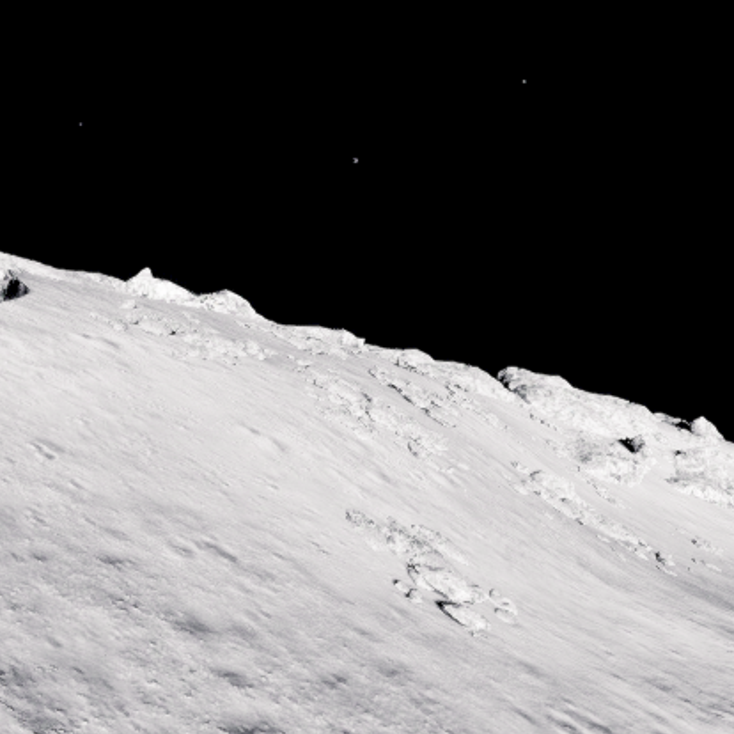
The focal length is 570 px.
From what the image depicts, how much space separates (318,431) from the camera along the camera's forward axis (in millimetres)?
24218

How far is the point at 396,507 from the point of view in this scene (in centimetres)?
2093

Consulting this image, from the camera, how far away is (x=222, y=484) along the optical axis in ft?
53.4

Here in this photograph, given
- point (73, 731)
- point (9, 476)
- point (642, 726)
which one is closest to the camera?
point (73, 731)

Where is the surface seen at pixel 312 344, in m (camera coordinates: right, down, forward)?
(-3.90, -1.48, 38.78)

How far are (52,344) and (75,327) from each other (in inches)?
116

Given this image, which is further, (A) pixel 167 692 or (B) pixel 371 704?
(B) pixel 371 704

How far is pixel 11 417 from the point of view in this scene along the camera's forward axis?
1436 cm

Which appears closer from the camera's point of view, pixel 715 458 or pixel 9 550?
pixel 9 550

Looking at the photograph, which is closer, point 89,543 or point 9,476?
point 89,543

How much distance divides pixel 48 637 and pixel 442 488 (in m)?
19.0

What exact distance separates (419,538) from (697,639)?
11.8m

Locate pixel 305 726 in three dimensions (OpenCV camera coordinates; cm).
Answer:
(-100, 559, 885)

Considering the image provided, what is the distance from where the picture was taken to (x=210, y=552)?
12.6 meters

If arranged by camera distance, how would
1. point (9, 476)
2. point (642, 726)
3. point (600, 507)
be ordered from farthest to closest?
point (600, 507)
point (642, 726)
point (9, 476)

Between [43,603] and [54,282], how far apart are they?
2654 centimetres

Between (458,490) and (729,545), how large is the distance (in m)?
39.0

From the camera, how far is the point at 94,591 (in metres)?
9.35

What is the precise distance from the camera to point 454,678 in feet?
41.0

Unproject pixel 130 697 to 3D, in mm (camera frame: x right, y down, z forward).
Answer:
(-3306, 4602, 7568)

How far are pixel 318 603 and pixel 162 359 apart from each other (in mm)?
15111

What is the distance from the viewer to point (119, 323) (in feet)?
83.8

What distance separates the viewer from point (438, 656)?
13.0 meters
